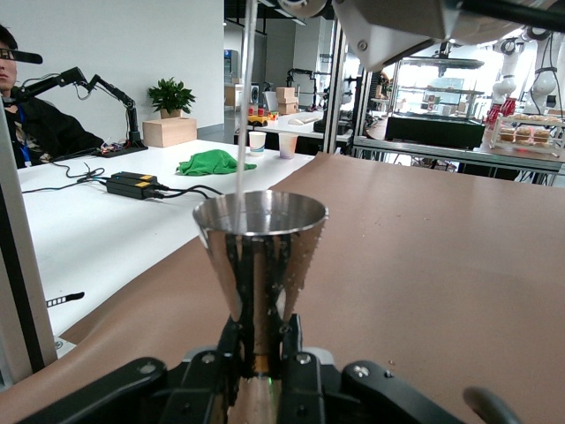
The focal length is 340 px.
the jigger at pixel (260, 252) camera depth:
10.3 cm.
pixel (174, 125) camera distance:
138.5 cm.
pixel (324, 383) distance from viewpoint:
10.9 cm.
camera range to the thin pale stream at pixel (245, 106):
21.9 cm.
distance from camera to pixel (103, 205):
74.7 cm.
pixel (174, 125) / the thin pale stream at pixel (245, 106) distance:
127.6 cm.
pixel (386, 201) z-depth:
87.2 cm.
